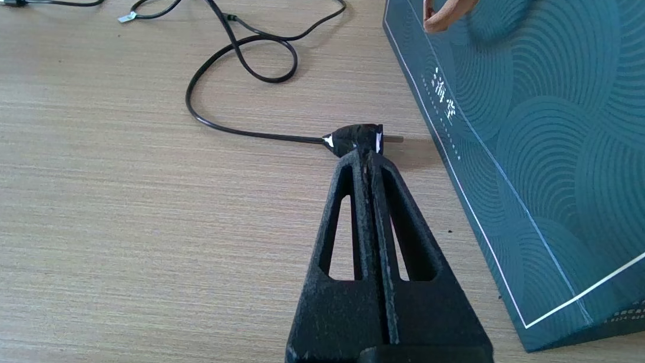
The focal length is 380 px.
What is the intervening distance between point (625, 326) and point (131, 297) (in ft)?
0.882

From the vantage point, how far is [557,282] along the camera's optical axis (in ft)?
0.567

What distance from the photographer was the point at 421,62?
0.290 metres

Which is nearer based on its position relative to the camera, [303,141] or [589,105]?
[589,105]

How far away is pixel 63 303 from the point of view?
22.4 cm

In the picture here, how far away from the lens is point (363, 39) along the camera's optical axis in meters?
0.368

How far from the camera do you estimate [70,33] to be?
0.376 meters

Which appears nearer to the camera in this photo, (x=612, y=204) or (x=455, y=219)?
(x=612, y=204)

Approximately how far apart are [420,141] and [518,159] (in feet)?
0.361

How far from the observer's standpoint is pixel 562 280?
169mm

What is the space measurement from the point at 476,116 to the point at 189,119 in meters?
0.215

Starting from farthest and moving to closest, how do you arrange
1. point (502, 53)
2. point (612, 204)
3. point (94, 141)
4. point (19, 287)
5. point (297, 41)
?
point (297, 41)
point (94, 141)
point (19, 287)
point (502, 53)
point (612, 204)

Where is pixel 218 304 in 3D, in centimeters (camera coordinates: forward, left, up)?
(22.2, 6.0, -7.1)

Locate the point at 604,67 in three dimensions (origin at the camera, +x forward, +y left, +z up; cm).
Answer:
(13.1, -10.0, 4.1)

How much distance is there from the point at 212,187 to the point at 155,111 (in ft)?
0.315

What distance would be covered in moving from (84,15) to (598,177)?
0.464 m

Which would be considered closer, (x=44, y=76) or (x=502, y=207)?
(x=502, y=207)

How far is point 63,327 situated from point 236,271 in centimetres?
9.8

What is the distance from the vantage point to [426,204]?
0.263 metres

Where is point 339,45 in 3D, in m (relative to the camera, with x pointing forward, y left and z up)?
(0.363, -0.017, 0.131)

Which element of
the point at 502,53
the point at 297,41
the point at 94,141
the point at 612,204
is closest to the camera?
the point at 612,204

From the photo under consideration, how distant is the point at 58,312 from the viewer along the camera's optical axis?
0.724 feet

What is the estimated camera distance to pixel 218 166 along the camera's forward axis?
28.0cm
